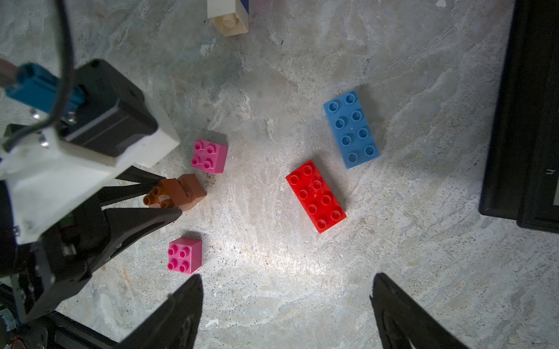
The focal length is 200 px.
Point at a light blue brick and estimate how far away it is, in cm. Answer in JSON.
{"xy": [344, 110], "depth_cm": 18.2}
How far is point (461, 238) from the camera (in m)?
0.185
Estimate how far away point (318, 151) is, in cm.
20.7
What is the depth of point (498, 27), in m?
0.167
